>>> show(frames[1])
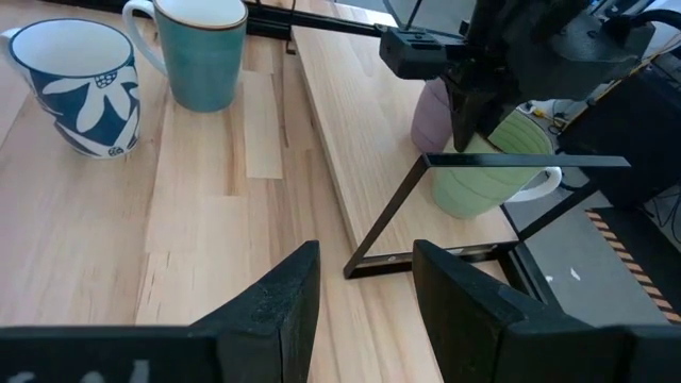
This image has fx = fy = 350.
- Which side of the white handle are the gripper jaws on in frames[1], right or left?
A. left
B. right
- A. left
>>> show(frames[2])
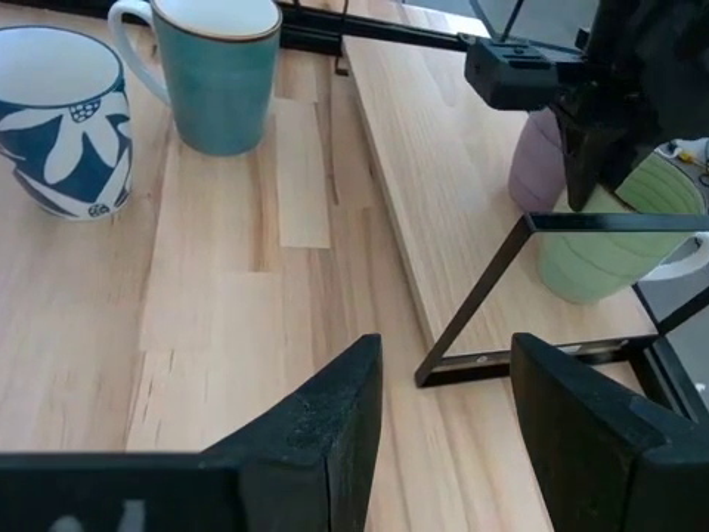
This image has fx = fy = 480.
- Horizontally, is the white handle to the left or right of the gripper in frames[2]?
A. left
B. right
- B. right
